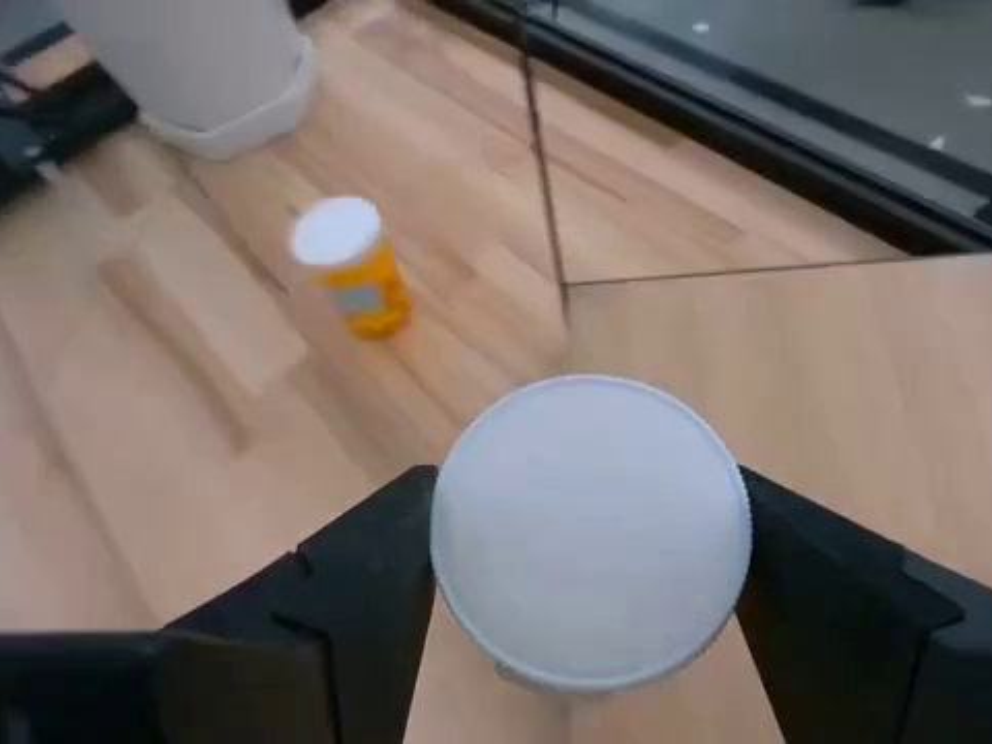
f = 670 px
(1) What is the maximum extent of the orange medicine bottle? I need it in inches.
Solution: 3.0 inches.
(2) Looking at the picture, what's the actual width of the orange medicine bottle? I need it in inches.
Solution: 1.5 inches.
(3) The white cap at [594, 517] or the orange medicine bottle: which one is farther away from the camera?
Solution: The orange medicine bottle.
